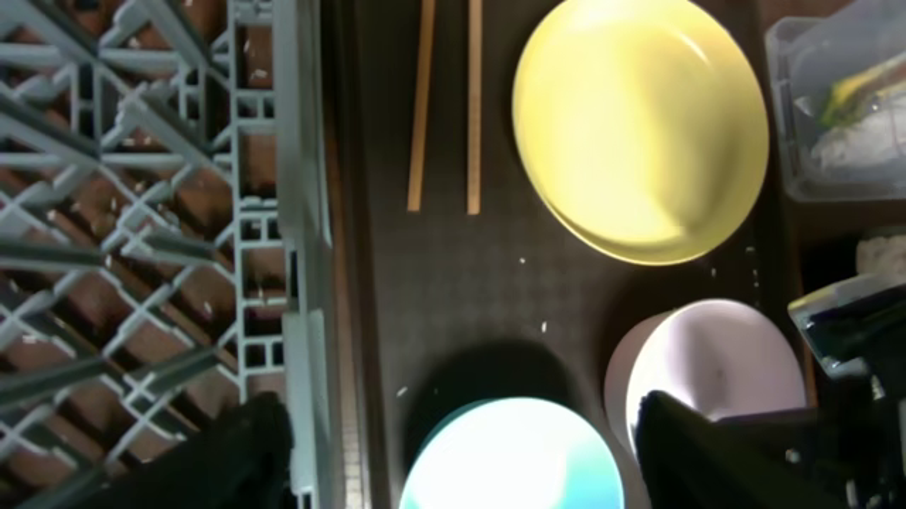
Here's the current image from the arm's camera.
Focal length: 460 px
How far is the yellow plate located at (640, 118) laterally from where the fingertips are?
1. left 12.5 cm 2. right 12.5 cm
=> 2. right 12.5 cm
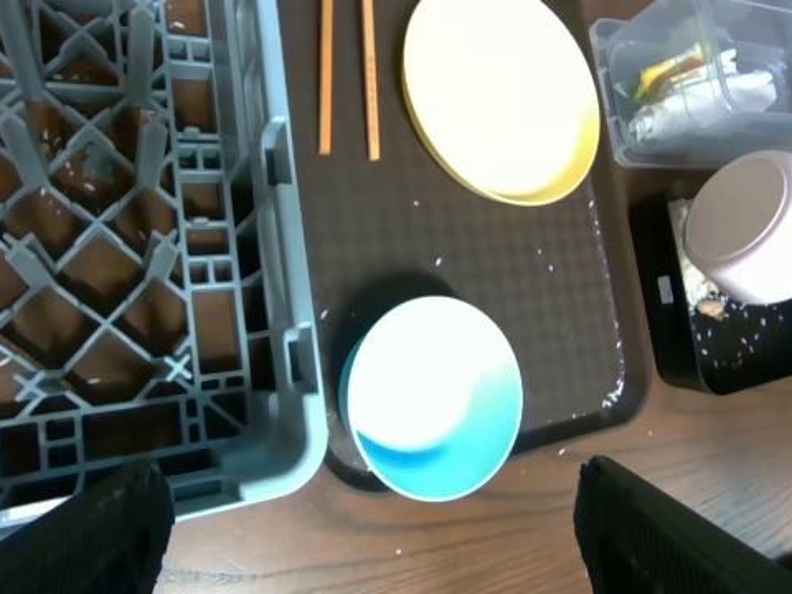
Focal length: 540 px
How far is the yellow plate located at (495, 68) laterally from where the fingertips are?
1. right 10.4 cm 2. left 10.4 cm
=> 1. right 10.4 cm
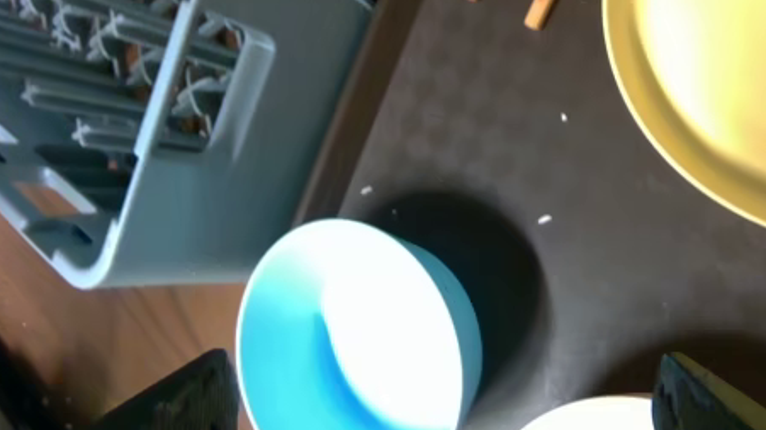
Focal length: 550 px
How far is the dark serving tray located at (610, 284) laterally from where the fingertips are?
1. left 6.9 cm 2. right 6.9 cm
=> 2. right 6.9 cm
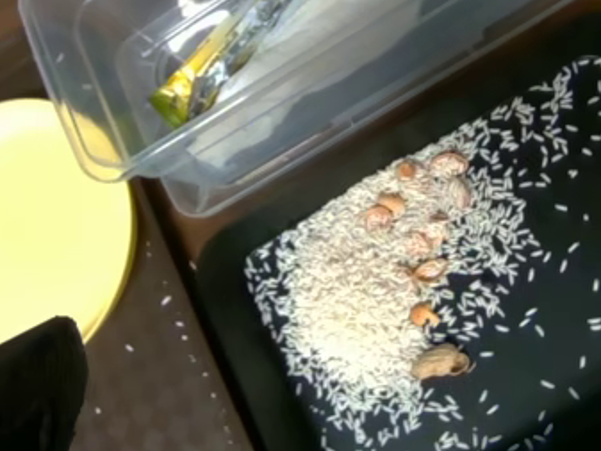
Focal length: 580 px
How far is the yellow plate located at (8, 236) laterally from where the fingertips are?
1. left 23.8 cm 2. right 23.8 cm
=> 1. left 23.8 cm
